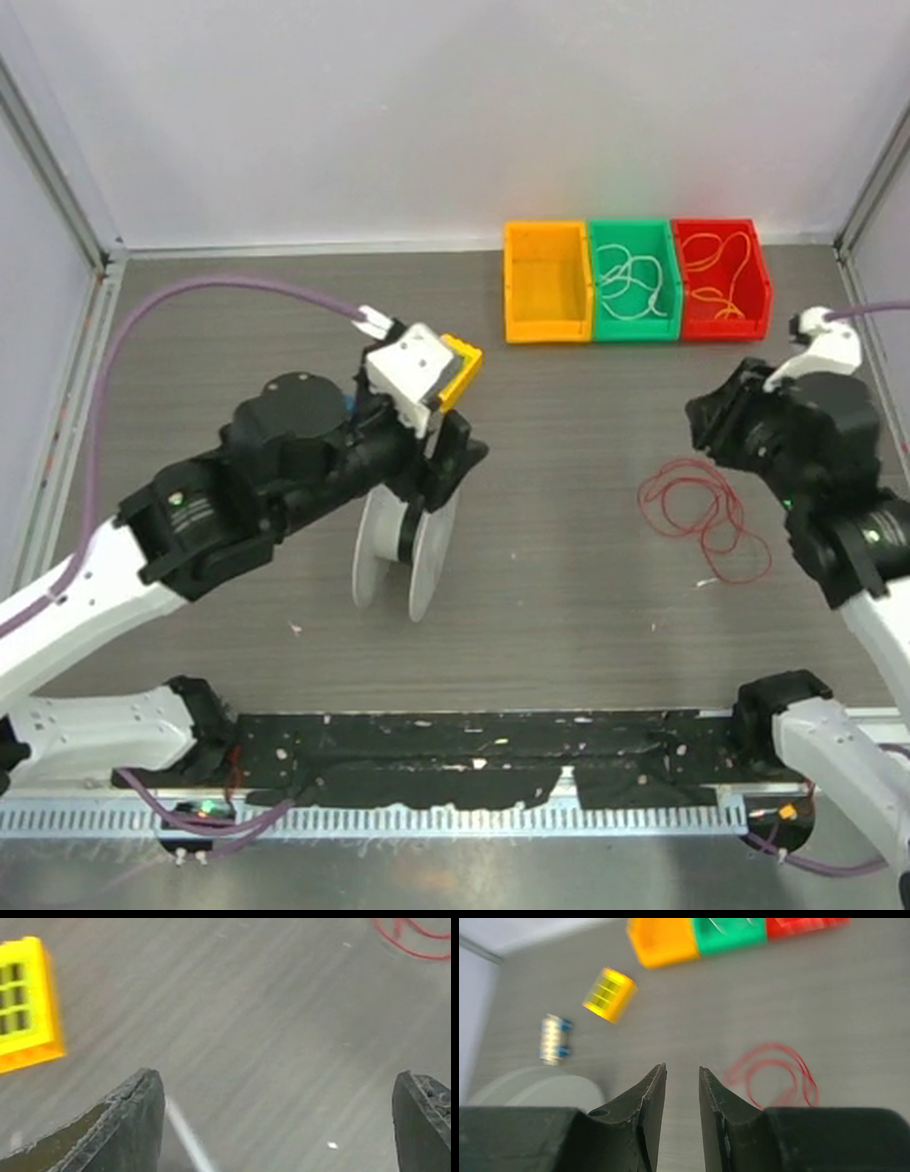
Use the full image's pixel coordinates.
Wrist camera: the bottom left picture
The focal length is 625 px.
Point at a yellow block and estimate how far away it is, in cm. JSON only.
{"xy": [9, 1003], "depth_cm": 48.1}
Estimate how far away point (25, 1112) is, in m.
0.48
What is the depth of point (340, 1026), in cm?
50.7
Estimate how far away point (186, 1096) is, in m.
0.48
